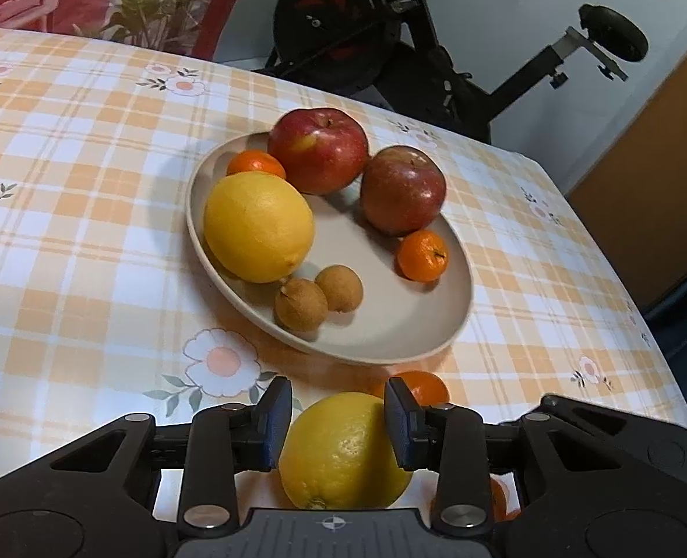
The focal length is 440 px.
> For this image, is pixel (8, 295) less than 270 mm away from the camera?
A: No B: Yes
B
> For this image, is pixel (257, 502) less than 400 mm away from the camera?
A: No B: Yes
B
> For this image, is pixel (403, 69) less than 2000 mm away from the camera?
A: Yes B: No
A
